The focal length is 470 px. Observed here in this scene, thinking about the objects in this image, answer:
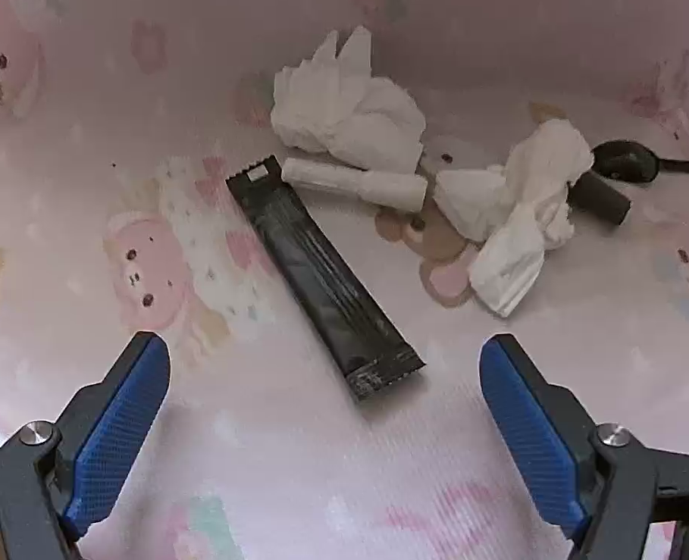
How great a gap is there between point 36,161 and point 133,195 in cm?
6.1

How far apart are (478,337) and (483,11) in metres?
0.144

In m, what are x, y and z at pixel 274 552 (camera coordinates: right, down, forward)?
(-0.017, 0.070, 0.104)

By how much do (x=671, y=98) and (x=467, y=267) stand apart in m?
0.186

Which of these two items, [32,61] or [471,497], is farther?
[32,61]

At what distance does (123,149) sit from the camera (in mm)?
185

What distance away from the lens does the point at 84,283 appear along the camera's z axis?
0.484 feet

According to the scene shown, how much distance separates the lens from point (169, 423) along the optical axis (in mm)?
122

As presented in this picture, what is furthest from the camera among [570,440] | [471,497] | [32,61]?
[32,61]

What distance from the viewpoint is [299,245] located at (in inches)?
6.06

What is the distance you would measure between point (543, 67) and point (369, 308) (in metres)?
0.156

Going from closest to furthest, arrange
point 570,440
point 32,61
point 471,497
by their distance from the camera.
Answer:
point 570,440, point 471,497, point 32,61

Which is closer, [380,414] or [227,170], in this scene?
[380,414]

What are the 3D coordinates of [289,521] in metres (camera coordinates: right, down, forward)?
(-0.013, 0.063, 0.109)

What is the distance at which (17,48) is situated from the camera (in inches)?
6.49

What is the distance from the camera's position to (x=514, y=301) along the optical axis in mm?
142

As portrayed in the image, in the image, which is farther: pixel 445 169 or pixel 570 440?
pixel 445 169

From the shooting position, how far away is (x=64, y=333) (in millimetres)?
136

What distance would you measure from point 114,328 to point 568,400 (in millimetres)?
131

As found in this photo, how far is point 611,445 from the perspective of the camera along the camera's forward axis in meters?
0.073

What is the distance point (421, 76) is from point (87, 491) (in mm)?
206

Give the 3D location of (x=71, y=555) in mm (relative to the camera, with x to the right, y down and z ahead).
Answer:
(-37, 41, 50)

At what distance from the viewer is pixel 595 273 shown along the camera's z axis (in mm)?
153
